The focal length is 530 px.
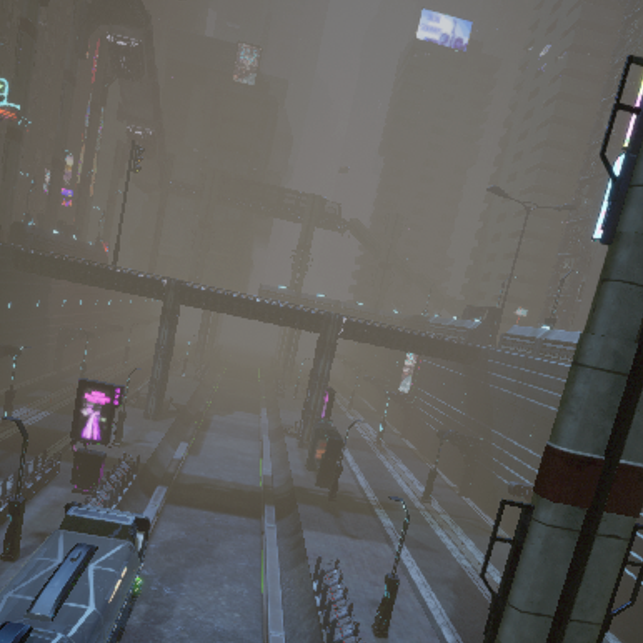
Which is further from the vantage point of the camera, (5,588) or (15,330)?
(15,330)

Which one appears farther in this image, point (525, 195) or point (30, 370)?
point (525, 195)

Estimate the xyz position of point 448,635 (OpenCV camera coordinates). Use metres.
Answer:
(5.29, 13.19, 21.07)

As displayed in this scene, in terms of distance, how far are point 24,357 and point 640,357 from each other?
48975 millimetres

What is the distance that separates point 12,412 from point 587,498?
1543 inches

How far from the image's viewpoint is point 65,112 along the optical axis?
59143 mm

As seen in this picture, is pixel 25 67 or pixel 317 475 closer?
pixel 317 475

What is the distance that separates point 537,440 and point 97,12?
197ft

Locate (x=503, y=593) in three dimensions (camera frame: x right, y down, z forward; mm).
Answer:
(4008, 6072, 11343)

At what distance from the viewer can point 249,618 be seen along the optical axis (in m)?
20.7

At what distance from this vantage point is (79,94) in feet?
263

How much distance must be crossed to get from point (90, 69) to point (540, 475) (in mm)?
88240

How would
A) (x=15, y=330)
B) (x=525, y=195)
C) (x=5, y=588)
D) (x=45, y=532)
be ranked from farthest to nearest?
(x=525, y=195)
(x=15, y=330)
(x=45, y=532)
(x=5, y=588)

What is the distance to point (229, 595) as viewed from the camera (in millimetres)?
22100

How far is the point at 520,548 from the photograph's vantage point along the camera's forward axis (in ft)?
37.2

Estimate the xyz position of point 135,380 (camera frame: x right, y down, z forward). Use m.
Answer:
(-21.35, 7.09, 59.28)

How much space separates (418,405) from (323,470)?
80.1ft

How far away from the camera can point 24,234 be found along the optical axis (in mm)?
46401

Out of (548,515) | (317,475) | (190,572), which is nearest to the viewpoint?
(548,515)

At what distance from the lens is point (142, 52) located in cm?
6561

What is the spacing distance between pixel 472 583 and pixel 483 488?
1453 centimetres

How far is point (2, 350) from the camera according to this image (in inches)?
1454

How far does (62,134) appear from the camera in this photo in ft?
194
